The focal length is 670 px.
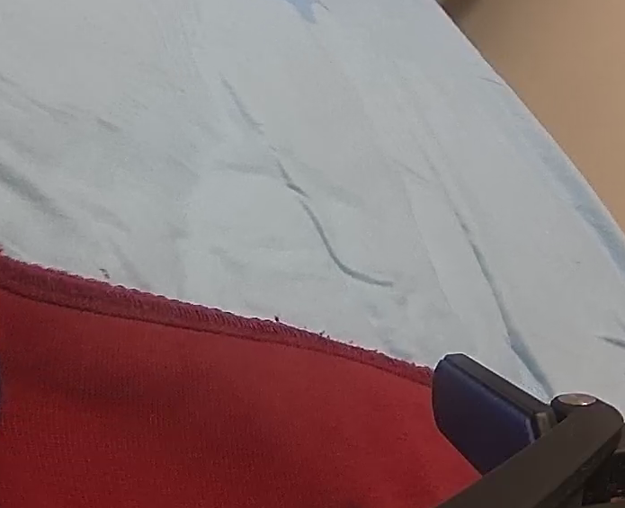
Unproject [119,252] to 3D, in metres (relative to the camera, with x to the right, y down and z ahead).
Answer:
(-0.063, 0.000, 0.213)

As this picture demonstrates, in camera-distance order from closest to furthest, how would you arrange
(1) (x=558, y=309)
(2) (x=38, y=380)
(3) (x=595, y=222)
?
(2) (x=38, y=380) < (1) (x=558, y=309) < (3) (x=595, y=222)

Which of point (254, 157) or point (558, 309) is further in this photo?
point (558, 309)

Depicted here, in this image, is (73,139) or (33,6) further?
(33,6)

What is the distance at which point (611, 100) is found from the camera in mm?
1928

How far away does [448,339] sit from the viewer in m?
0.335

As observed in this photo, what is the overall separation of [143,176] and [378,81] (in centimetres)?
39.0

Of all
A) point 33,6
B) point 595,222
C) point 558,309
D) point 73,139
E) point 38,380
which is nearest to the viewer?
point 38,380

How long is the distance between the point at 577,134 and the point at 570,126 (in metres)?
0.044

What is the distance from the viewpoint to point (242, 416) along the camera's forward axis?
0.164m

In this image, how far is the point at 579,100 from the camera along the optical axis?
2.023 m

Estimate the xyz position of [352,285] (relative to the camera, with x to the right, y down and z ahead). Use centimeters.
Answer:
(1.9, 1.4, 30.9)

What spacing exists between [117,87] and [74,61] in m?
0.024

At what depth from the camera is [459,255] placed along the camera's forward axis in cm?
42.9

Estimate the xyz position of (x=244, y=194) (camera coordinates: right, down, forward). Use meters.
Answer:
(-0.030, -0.026, 0.300)

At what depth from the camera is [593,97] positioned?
1979 mm

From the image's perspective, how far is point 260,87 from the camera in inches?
16.10

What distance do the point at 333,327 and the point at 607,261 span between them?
55.0 cm

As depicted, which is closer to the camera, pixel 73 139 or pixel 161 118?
pixel 73 139

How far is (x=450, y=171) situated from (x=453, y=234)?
0.368 feet

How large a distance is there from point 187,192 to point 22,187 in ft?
0.263

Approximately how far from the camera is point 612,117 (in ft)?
6.244

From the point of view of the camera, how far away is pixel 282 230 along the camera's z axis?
300 mm
